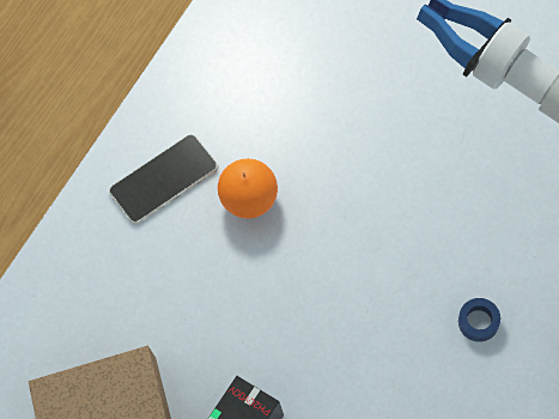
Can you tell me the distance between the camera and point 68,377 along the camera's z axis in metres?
1.404

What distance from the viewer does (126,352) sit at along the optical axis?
141.0 cm

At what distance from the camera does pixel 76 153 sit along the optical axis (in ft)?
8.625

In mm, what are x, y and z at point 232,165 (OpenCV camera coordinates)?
(-61, -57, 1491)

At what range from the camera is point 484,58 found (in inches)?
47.62

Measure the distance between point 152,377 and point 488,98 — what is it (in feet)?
1.978

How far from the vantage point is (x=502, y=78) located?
48.36 inches

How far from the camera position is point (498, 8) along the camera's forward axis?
1633 millimetres

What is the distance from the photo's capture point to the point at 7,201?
259.4cm

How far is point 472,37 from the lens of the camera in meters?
1.618

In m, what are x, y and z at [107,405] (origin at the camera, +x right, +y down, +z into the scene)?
(-0.209, 0.237, 1.385)

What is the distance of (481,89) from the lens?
158.3 cm

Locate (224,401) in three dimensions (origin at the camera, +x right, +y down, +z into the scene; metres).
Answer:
(-0.066, 0.229, 1.354)
